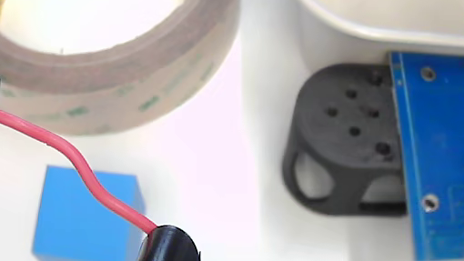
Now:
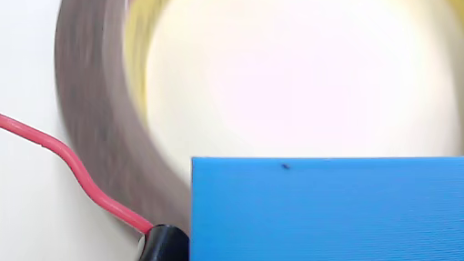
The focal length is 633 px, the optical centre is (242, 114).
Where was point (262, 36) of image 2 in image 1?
out of view
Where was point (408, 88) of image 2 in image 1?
[158, 16]
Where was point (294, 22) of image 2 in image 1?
out of view
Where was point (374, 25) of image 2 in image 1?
out of view
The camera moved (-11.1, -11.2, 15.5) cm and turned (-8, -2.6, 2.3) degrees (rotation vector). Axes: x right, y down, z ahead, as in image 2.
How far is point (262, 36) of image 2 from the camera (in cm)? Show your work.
Match in image 1: out of view, so can't triangulate
Depth by eye ~ 26.0 cm
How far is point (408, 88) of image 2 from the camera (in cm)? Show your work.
Match in image 1: (158, 16)
Lens distortion: too large to triangulate
Depth by eye ~ 25.3 cm
